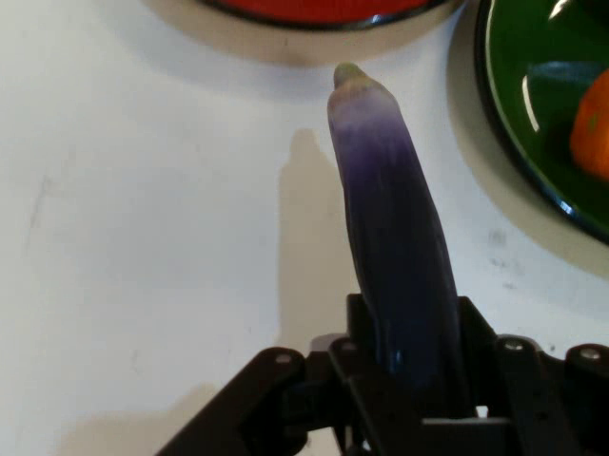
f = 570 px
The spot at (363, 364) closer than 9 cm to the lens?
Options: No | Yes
No
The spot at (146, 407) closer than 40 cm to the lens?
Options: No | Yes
Yes
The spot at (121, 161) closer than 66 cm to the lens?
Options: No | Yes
Yes
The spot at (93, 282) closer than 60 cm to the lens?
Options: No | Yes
Yes
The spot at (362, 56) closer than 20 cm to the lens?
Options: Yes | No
No
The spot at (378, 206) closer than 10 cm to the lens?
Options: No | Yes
No
